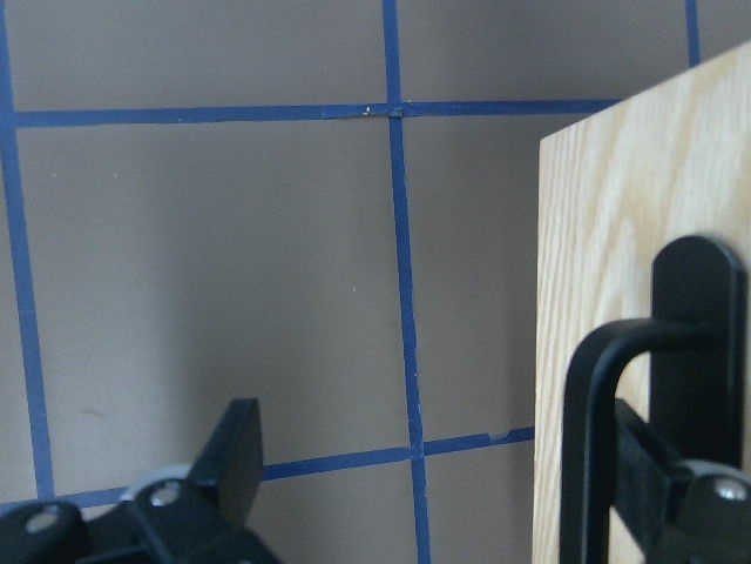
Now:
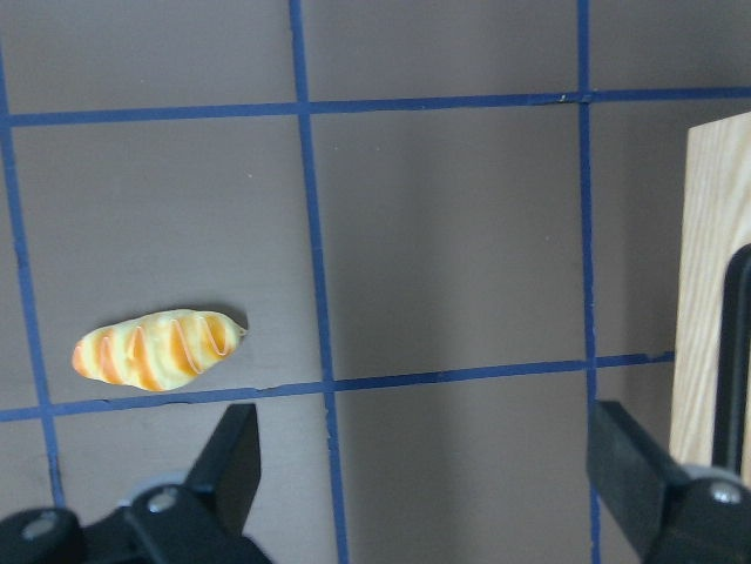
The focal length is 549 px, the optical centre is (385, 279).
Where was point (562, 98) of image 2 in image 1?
[367, 110]
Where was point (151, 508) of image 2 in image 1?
on the gripper
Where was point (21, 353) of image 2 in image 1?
out of view
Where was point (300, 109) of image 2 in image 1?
[3, 121]
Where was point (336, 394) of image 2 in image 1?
hidden
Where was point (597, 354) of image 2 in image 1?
[425, 438]
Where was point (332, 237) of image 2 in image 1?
[50, 294]
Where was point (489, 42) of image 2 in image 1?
[266, 39]
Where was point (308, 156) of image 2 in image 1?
[11, 184]
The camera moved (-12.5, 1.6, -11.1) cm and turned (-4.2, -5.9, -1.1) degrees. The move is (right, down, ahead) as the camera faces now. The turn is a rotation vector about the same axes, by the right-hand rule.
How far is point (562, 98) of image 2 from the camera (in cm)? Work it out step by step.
Same point in image 1: (367, 110)
Lens distortion: small
Corrected for the turn = (367, 110) rotated by (4.2, 5.9, 1.1) degrees = (428, 65)
Parallax in x = 428 - 562 = -134 px
Pixels from centre = 428 - 385 = 43 px
Depth = (focal length * move right - pixels from centre * move ahead) / parallax = (549 * (-12.5) - 43 * (-11.1)) / (-134) = (-6862.5 - (-477.3)) / (-134) = -6385.2 / (-134) = 47.7 cm
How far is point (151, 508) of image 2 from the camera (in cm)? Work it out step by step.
Same point in image 1: it moves with the camera, so can't triangulate
Depth: about 9.5 cm
